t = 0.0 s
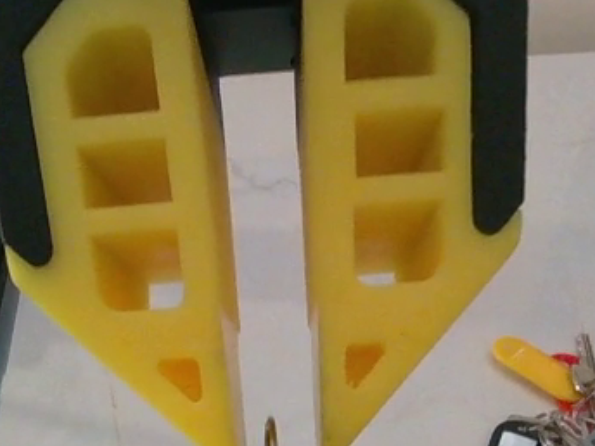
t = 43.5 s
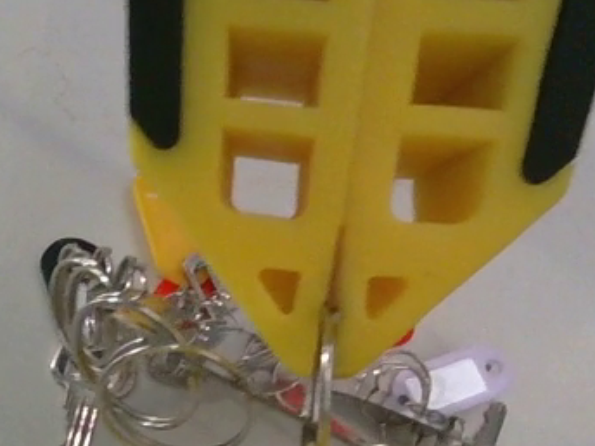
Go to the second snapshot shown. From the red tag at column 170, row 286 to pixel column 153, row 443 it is 5.3 centimetres.
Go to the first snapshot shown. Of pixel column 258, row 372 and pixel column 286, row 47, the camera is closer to pixel column 286, row 47.
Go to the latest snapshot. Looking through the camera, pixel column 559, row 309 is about 32.5 centimetres away.
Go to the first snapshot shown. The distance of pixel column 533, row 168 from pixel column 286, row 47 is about 41.4 centimetres.
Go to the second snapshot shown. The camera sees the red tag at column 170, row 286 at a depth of 22.5 centimetres.
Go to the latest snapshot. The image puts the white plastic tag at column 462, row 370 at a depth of 26.4 centimetres.
